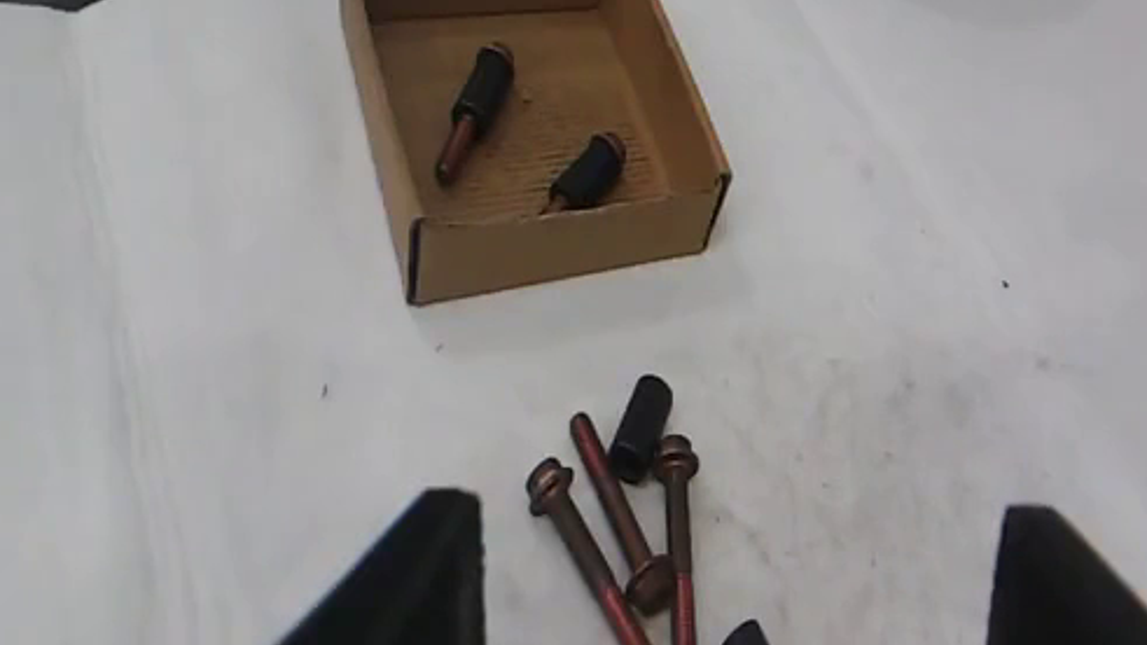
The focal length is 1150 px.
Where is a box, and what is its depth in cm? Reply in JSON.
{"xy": [531, 248], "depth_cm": 43.4}
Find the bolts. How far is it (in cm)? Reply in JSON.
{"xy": [617, 526], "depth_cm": 38.7}
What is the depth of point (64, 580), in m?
0.339
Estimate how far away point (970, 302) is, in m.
0.509
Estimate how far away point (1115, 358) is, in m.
0.509
